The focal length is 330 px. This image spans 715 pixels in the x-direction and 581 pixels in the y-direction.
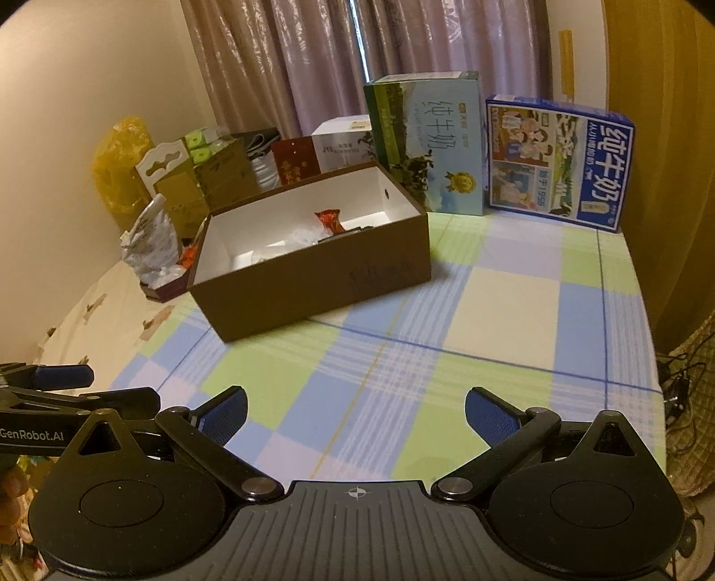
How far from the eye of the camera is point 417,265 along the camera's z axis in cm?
47.9

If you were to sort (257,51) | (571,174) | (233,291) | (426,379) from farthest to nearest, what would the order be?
(257,51) → (571,174) → (233,291) → (426,379)

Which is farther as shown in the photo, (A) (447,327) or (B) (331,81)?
(B) (331,81)

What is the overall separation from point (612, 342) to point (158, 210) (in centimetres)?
140.3

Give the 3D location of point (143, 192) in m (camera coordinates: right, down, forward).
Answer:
(-1.001, -0.548, 1.272)

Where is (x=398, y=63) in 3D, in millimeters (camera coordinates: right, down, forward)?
(184, -1080, 1173)

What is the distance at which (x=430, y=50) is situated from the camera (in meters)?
1.088

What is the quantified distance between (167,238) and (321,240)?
92.5 cm

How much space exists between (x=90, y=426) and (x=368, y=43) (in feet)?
5.178

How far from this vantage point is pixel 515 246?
528 millimetres

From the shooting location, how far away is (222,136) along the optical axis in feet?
4.434

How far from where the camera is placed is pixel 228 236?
626 millimetres

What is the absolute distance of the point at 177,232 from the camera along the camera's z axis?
1287 mm

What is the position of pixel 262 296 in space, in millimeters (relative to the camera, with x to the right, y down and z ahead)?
(-130, -17, 451)

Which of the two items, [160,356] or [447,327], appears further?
[160,356]

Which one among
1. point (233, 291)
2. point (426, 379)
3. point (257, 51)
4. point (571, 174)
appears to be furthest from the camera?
point (257, 51)

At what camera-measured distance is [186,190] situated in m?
1.149

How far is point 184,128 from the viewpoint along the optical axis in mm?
1612

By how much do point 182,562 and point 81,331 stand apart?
1599 millimetres

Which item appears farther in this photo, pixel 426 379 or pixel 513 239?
pixel 513 239

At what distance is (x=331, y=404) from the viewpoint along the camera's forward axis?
387mm

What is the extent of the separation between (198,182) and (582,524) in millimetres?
1372

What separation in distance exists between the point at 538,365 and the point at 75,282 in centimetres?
191.7
